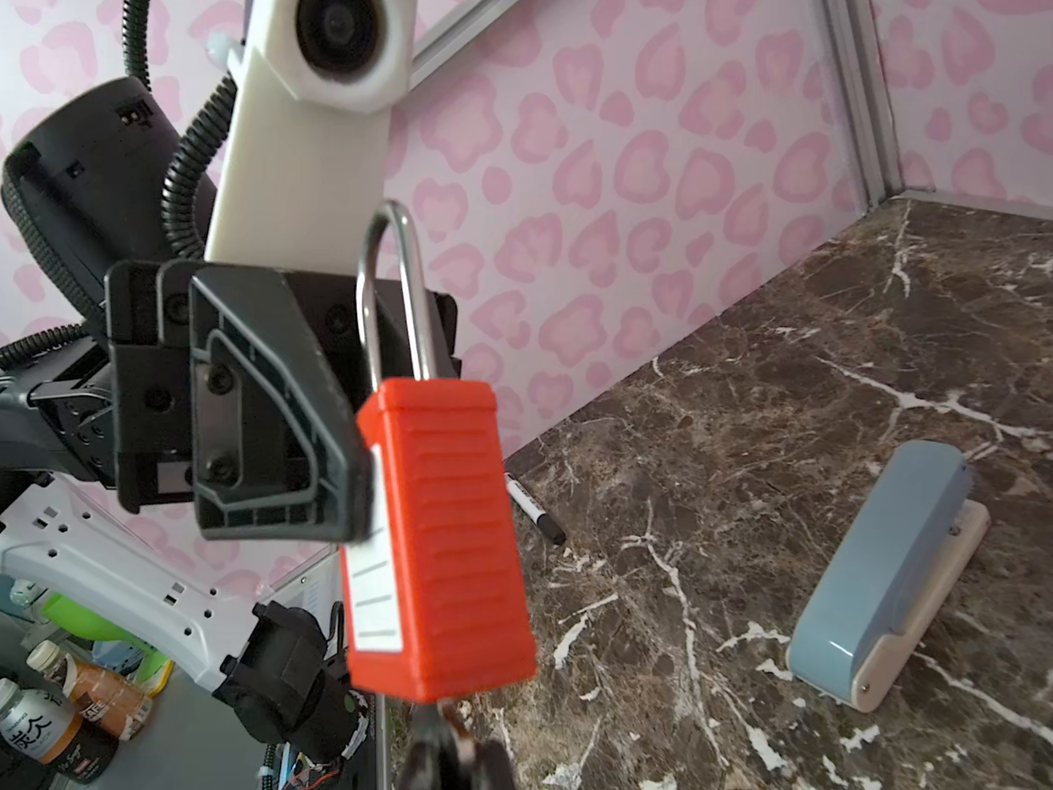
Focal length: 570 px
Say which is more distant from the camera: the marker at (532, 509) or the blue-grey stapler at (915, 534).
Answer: The marker is the farther one.
